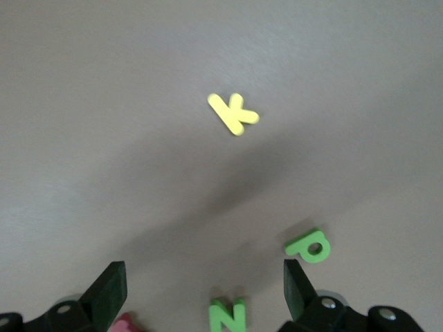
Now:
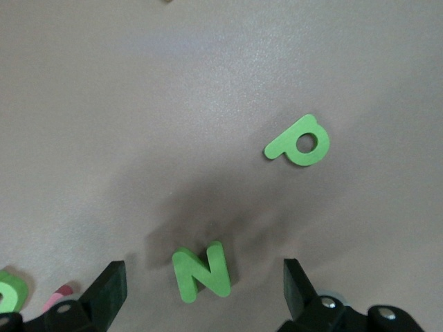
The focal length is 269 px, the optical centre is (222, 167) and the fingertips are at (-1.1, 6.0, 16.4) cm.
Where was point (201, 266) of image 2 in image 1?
[228, 315]
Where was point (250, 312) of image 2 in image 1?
out of view
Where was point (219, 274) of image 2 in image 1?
[239, 322]
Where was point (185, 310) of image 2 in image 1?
out of view
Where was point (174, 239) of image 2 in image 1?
[209, 293]
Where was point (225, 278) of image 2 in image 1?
[243, 325]
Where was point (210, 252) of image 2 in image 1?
[235, 308]
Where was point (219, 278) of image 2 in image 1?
[239, 325]
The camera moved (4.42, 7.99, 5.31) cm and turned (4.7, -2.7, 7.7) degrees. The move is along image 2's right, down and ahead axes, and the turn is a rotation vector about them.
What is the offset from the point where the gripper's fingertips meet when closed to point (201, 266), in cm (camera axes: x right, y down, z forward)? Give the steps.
Same point in image 1: (228, 315)
Lens distortion: small
With the camera's turn undone = (228, 315) rotated by (-4.7, 2.7, -7.7) degrees = (264, 343)
Disparity in y = 343 - 266 = 77 px
Pixels from centre = 343 - 167 = 176 px
Depth = (focal length · move down - pixels from centre · move ahead) / disparity = (269 · 7.99 - 176 · 5.31) / 77 = (2149.31 - 934.56) / 77 = 1214.75 / 77 = 15.8 cm
Right of the camera = (x - centre x) · depth / focal length = (201 - 222) · 15.8 / 269 = -1.2 cm
Down from the camera = (y - centre y) · depth / focal length = (266 - 167) · 15.8 / 269 = 5.8 cm
Offset = (right, down, depth) - fingertips = (-1.2, 5.8, 15.8) - (-1.1, 6.0, 16.4) = (-0.1, -0.2, -0.6) cm
Between the fingers? yes
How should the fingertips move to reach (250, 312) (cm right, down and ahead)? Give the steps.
Same point in image 1: out of view, so can't triangulate
Depth ≈ 16.1 cm
Right of the camera = (x - centre x) · depth / focal length = (250 - 222) · 16.1 / 269 = 1.7 cm
Down from the camera = (y - centre y) · depth / focal length = (312 - 167) · 16.1 / 269 = 8.7 cm
Offset = (right, down, depth) - fingertips = (1.7, 8.7, 16.1) - (-1.1, 6.0, 16.4) = (2.8, 2.7, -0.3) cm
Between the fingers? no
